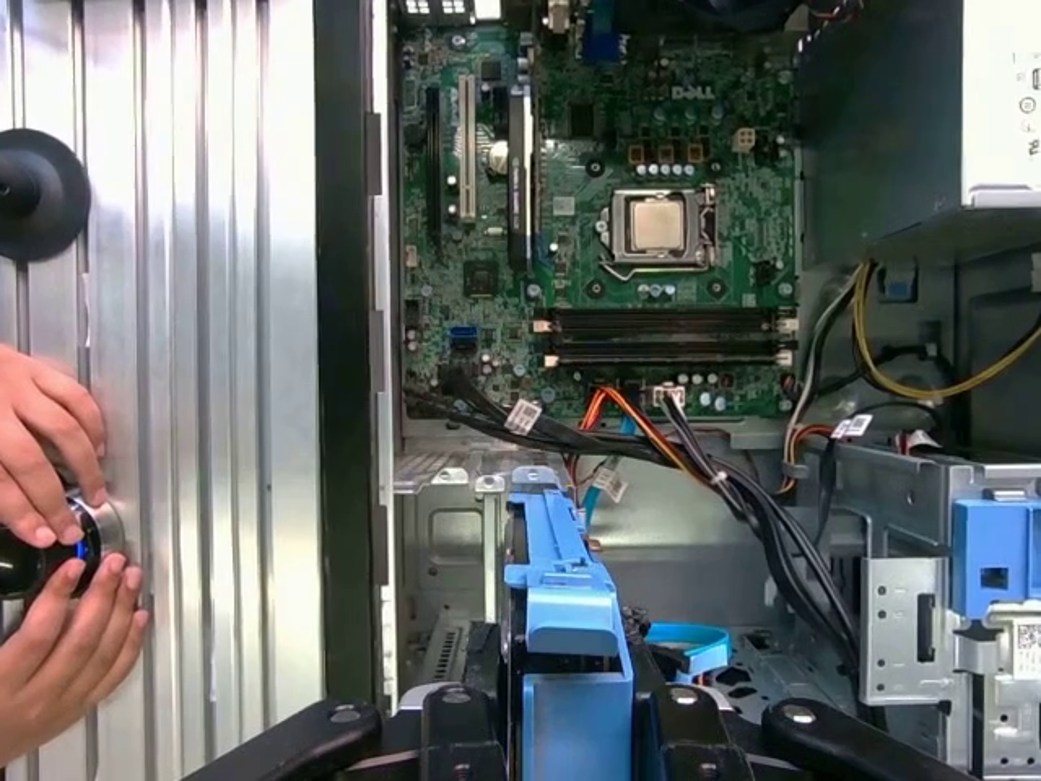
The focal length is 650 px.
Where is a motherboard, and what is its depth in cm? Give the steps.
Position in the image: (597, 191)
Endpoints: (402, 221), (796, 221)
Apparent span = 796 - 402 = 394 px
Physical span ≈ 24.5 cm
Distance from the camera = focal length × physical span / apparent span = 650 × 24.5 / 394 = 40.4 cm
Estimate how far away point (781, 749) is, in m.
0.10
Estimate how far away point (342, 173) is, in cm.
24.3
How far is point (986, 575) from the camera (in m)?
0.26
